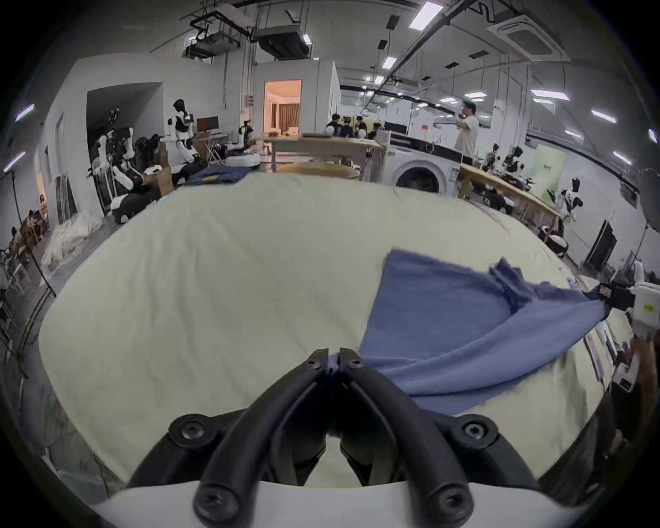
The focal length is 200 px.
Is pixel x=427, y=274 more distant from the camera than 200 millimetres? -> yes
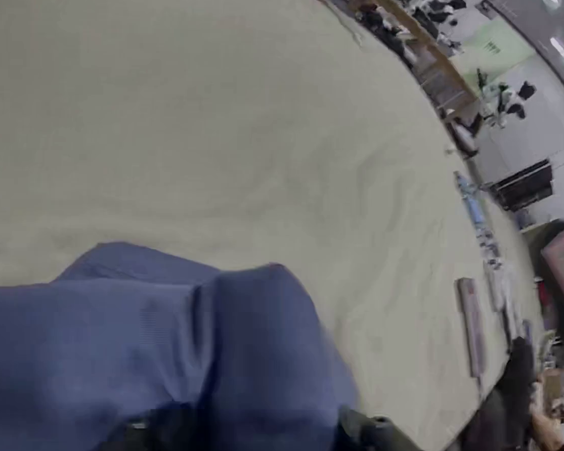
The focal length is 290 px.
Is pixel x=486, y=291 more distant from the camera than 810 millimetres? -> no
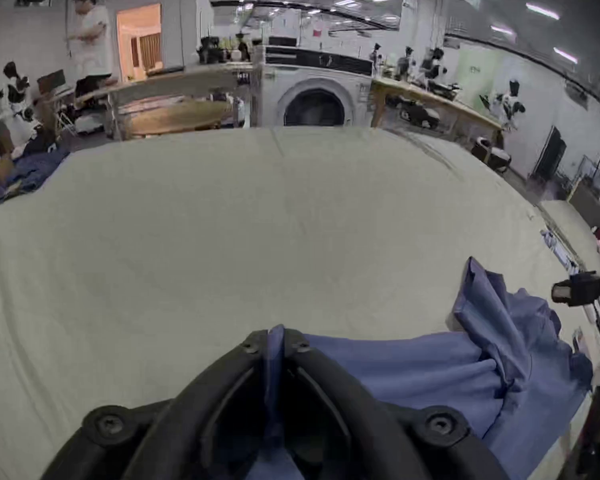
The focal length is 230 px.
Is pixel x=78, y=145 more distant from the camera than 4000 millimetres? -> no
